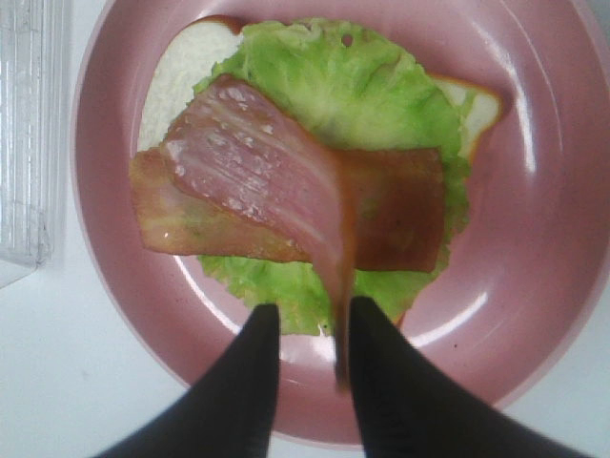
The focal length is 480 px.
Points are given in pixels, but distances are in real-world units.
**how far between the point at [518, 278] and the point at [524, 260]**
7 millimetres or so.

**So how far away from us is the point at [395, 408] in this picture?**
Roughly 73 millimetres.

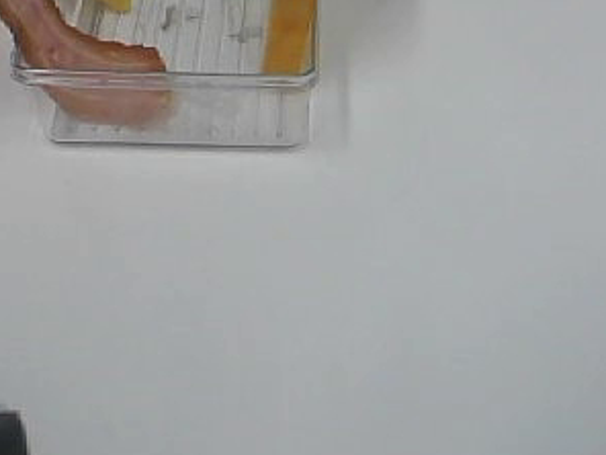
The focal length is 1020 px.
**how far between the point at [422, 294] and the point at [148, 130]**
148 millimetres or so.

**So how far away from us is the point at [457, 343] in this picture?**
Roughly 407 millimetres.

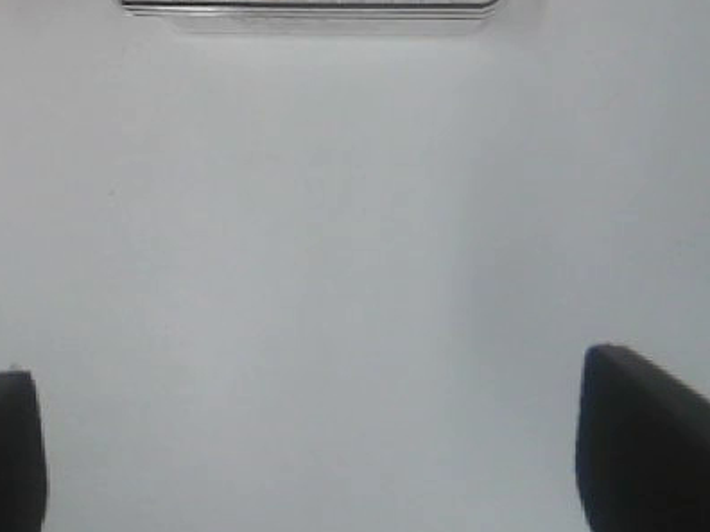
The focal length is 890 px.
**how far between the point at [599, 240] and the point at [158, 486]**
181 millimetres or so.

**So how far away from us is the point at [599, 240] in this picture?**
Roughly 318 millimetres.

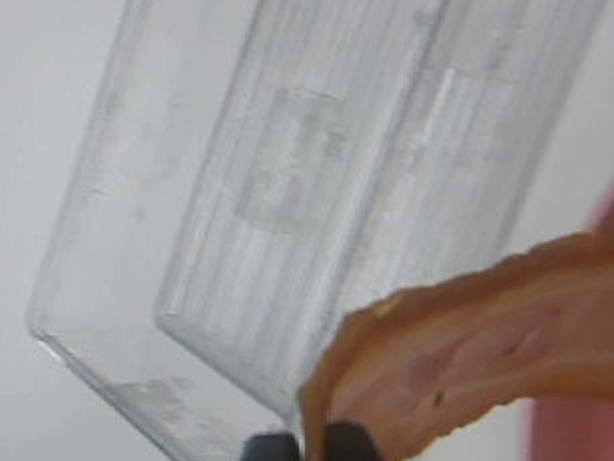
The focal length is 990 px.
**how far between the point at [180, 118] and the point at [443, 58]**
124 millimetres or so.

**So how far away from us is the point at [443, 58] in this picture?**
Roughly 284 millimetres.

